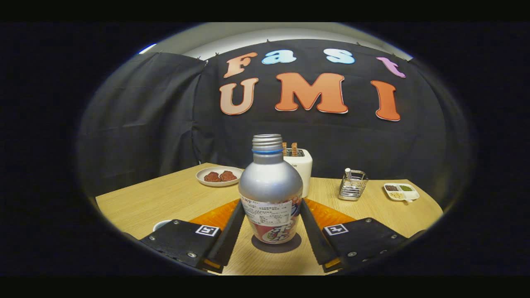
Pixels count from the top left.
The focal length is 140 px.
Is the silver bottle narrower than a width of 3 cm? No
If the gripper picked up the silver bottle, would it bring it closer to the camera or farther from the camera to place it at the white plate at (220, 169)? Farther
